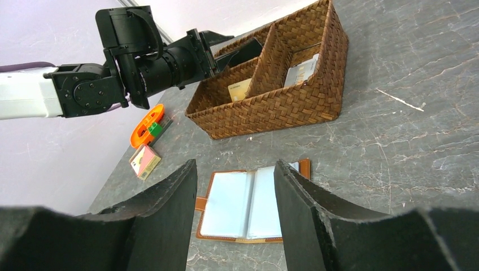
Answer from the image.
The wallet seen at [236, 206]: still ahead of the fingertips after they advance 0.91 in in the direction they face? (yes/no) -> Yes
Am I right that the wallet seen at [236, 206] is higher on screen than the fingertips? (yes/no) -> No
